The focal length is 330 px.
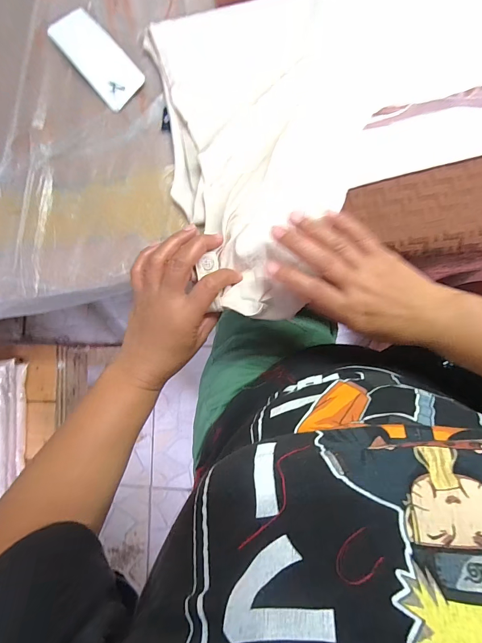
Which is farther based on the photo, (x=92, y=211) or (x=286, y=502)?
(x=92, y=211)

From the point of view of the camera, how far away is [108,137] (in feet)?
1.132

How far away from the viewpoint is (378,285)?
266 mm

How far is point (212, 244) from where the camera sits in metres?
0.280

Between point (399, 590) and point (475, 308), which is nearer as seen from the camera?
point (399, 590)

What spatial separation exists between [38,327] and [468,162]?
1.113 meters

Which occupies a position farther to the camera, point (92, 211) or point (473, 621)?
point (92, 211)

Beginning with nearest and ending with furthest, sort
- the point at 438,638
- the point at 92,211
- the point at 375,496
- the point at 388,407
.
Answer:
the point at 438,638, the point at 375,496, the point at 388,407, the point at 92,211

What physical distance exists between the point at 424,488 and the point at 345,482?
0.119 ft

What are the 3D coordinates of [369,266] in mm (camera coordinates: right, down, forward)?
(104, -44, 266)

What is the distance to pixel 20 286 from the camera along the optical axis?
34.1 centimetres

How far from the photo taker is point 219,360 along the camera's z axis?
457 millimetres

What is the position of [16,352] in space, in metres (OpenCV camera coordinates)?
(-0.381, 0.054, 0.553)

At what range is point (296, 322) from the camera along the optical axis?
45.3 centimetres

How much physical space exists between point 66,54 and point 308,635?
50.5cm

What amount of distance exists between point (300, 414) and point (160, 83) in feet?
1.158

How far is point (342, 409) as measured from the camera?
254mm

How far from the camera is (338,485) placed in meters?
0.165

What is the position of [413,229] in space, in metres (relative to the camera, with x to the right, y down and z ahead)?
(0.158, -0.084, 0.302)

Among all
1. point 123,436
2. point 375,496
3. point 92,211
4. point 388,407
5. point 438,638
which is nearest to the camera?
point 438,638

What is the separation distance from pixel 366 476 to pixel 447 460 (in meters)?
0.042

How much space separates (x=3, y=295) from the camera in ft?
1.135

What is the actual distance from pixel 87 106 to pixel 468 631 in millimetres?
482
